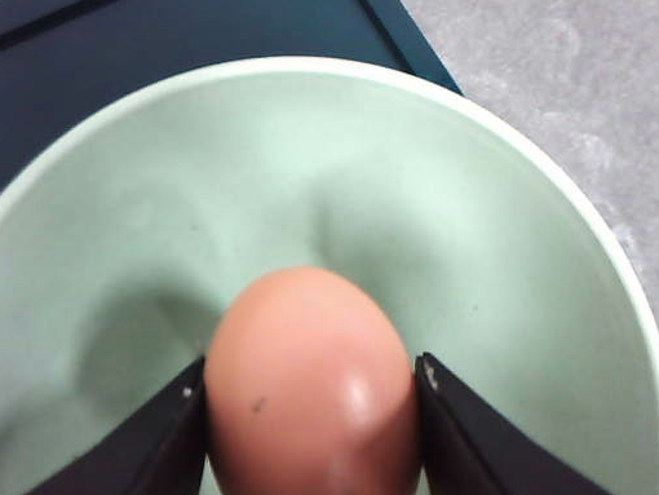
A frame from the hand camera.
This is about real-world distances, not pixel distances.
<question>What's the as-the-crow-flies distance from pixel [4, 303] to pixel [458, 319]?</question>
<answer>103 mm.</answer>
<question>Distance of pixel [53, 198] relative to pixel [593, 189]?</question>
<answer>162 mm.</answer>
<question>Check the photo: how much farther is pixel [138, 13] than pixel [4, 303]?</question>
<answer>69 mm.</answer>
